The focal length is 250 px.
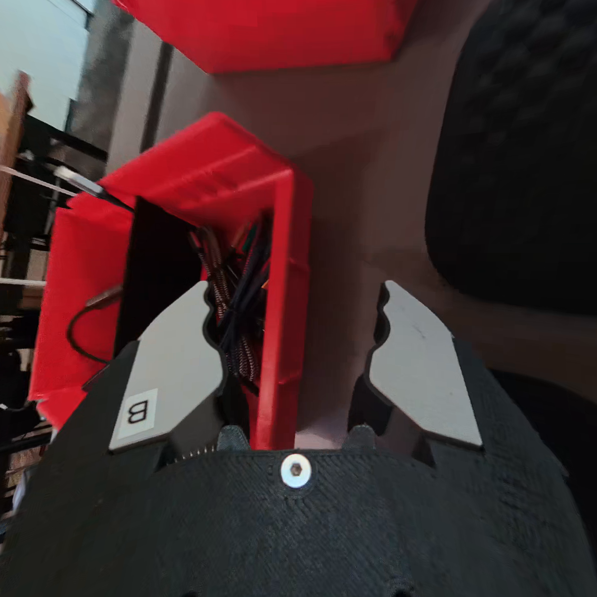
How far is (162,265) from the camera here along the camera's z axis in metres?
0.240

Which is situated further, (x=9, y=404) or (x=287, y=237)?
(x=9, y=404)

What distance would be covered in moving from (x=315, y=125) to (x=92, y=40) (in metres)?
4.973

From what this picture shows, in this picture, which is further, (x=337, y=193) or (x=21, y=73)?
(x=21, y=73)

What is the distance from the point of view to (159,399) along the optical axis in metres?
0.067

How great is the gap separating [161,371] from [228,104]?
0.341 meters

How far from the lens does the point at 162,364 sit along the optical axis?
0.253 ft

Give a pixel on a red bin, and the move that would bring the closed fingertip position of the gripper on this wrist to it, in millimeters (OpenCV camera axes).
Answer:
(206, 193), offset (-74, -76, 61)

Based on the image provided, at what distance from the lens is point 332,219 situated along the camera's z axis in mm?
204

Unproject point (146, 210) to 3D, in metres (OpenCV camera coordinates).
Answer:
(-0.137, -0.080, 0.227)

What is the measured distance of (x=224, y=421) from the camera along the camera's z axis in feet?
0.240

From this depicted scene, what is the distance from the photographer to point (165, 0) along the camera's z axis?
0.218m

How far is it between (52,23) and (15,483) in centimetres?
507.1

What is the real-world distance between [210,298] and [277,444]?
106mm

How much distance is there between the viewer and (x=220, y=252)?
0.258 metres

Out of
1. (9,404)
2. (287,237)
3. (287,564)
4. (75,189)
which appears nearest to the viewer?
(287,564)

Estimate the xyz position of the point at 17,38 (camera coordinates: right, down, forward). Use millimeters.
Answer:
(-3208, -2966, 2860)

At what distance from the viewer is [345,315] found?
0.189 m
